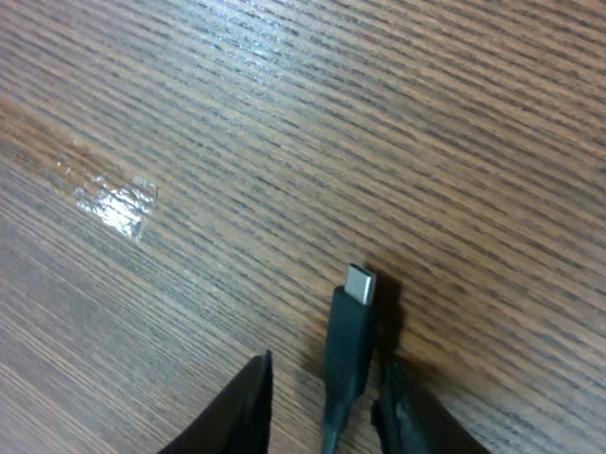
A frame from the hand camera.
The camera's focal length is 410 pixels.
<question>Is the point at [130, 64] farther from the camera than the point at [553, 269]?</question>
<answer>Yes</answer>
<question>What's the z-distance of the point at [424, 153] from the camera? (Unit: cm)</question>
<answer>8.4 cm</answer>
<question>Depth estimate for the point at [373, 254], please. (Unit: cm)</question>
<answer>9.3 cm</answer>
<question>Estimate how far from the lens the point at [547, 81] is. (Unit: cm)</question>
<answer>7.4 cm</answer>
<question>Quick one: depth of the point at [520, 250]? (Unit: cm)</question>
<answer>8.1 cm</answer>
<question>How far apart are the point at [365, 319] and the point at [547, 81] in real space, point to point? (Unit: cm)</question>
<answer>6.0 cm</answer>
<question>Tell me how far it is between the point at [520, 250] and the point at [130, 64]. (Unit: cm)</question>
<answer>10.4 cm</answer>
